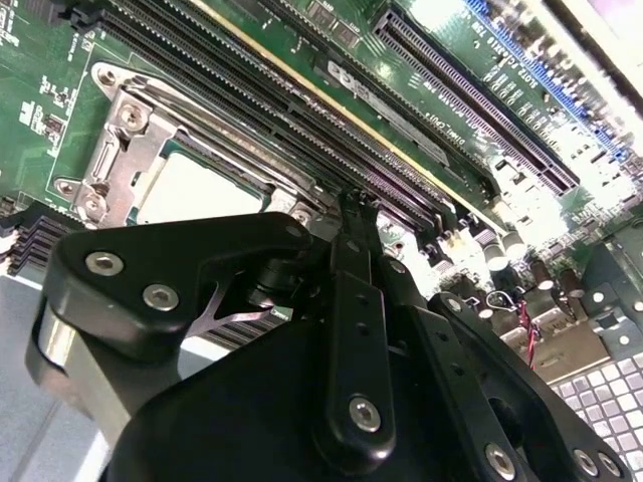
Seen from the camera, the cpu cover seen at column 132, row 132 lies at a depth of 13.7 centimeters.
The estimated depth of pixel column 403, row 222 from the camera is 15.7 centimeters.
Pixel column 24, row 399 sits 16.4 centimeters from the camera.
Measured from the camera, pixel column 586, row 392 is 16.1 centimeters away.
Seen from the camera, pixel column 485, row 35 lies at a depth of 11.6 centimeters.
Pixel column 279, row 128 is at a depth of 13.4 centimeters.
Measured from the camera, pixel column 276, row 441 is 6.2 centimeters away.
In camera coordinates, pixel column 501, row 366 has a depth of 10.0 centimeters.
